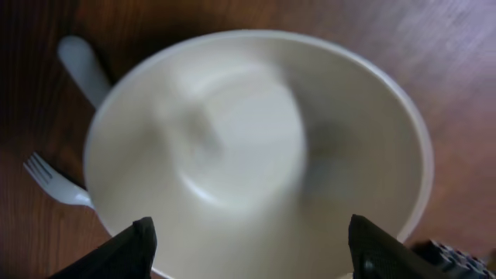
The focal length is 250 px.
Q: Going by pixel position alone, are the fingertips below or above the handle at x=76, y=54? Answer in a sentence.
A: The fingertips appear below the handle at x=76, y=54 in the image.
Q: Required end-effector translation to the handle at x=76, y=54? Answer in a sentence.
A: Move 10.3 cm left, 5.5 cm up and 8.6 cm forward.
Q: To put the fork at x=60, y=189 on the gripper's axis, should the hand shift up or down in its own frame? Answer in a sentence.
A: To aim directly at the fork at x=60, y=189, the end effector must shift, in its own frame, down.
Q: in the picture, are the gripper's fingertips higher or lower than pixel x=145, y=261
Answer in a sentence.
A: In the picture, the gripper's fingertips appear higher than pixel x=145, y=261.
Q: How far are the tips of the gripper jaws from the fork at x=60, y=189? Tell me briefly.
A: 18.3 cm away.
